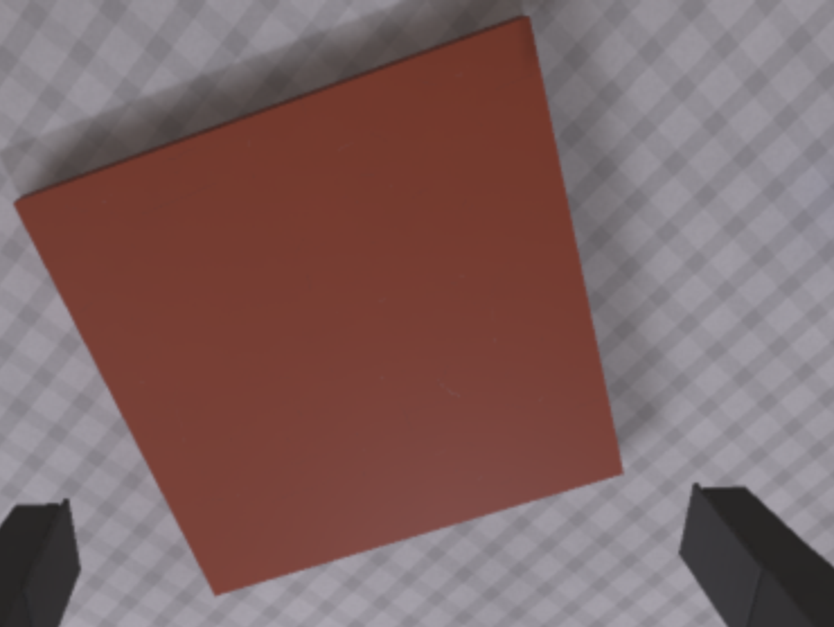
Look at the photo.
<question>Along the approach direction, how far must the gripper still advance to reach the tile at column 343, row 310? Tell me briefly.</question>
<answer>About 1.9 inches.</answer>
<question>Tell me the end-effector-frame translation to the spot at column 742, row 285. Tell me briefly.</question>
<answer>3.0 inches to the right, 0.7 inches up and 2.2 inches forward to get there.</answer>
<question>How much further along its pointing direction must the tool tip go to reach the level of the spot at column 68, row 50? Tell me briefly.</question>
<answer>Roughly 2.1 inches.</answer>
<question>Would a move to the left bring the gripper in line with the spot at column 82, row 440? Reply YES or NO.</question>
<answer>YES</answer>
